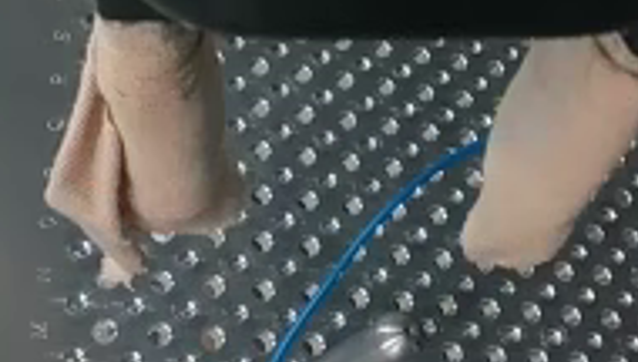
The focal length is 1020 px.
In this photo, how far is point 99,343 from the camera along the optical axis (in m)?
0.365

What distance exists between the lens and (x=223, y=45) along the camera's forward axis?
433mm

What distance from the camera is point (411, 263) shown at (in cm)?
42.5

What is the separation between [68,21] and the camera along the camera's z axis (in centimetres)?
41.0

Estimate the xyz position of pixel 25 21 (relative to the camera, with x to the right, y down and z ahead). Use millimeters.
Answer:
(-117, -64, 403)

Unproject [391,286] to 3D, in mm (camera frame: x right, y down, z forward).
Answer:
(29, 43, 418)

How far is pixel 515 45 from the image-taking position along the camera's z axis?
496 mm

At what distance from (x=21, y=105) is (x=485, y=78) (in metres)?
0.214

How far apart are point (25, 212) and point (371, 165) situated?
14.6cm

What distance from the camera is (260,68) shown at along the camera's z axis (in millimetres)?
438

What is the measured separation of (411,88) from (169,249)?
0.141m

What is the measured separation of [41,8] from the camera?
1.341 ft

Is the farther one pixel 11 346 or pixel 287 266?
pixel 287 266

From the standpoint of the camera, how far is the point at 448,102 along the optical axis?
1.532 feet

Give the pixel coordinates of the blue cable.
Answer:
(371, 232)

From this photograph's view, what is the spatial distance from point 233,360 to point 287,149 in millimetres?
93

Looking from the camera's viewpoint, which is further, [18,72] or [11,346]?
[18,72]
